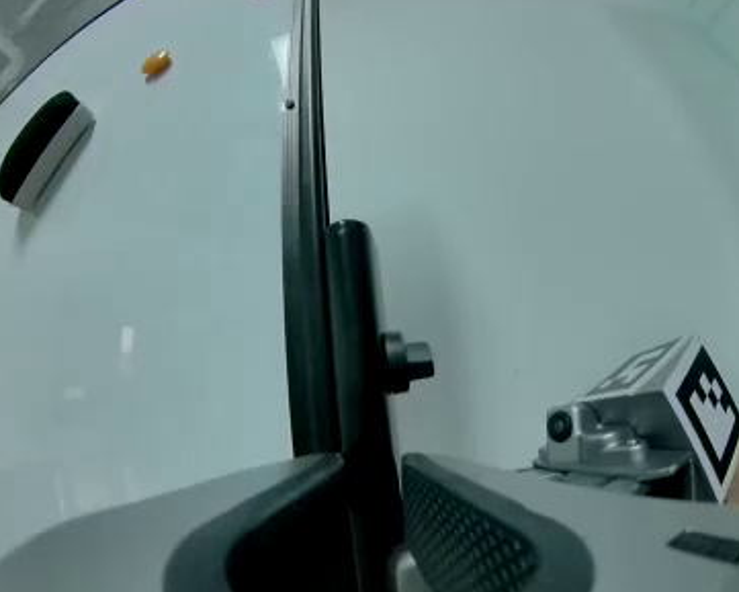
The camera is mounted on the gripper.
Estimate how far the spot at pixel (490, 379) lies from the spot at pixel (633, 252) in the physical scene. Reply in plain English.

approx 0.393 m

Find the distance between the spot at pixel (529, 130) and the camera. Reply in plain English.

The spot at pixel (529, 130) sits about 0.611 m away.

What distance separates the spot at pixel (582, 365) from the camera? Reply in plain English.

The camera is 0.474 m from the spot at pixel (582, 365).

